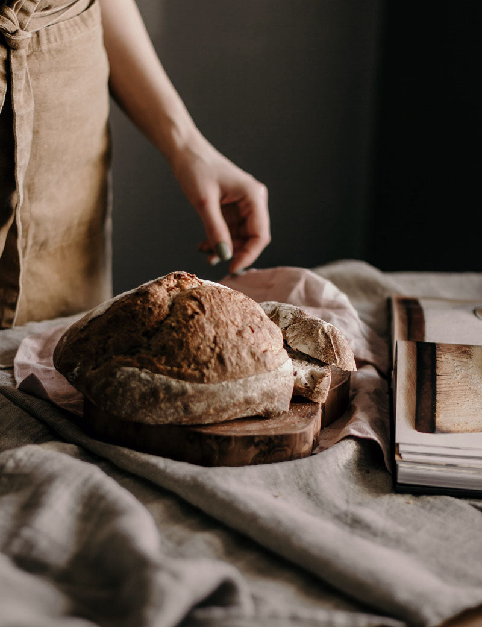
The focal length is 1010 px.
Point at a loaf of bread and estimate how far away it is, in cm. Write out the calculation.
Pixel: (178, 355)
Endpoints: (56, 347), (291, 362)
Size in pixels = √((291 − 56)² + (362 − 347)²) = 235 px
Physical size ≈ 21.5 cm
Depth = focal length × physical size ÷ size in pixels = 1010 × 21.5 ÷ 235 = 92.4 cm
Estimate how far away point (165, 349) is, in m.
0.914
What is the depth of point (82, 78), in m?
1.282
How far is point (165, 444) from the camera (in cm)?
91.6
